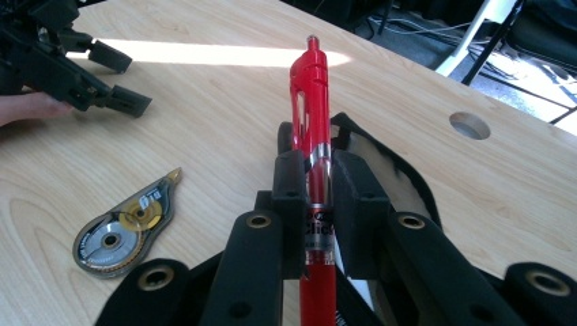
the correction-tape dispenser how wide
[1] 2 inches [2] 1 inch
1
